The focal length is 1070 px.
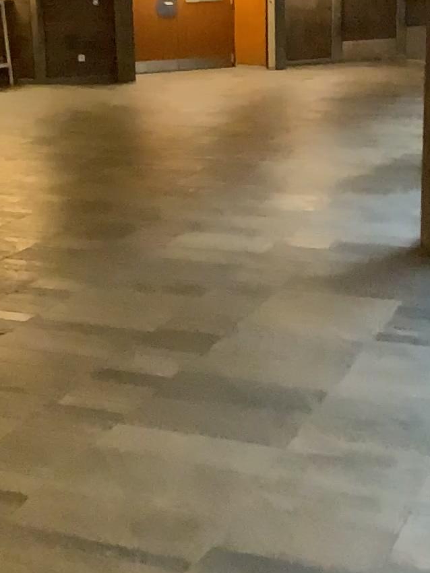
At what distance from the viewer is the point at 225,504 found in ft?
10.2

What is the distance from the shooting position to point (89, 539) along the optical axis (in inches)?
116

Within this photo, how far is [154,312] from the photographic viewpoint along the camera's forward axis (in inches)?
187

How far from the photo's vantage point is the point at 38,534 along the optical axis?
2962mm

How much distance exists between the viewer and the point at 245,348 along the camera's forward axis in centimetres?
433

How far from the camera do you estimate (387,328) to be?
178 inches

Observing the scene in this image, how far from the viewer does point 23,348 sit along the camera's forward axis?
4.39 metres
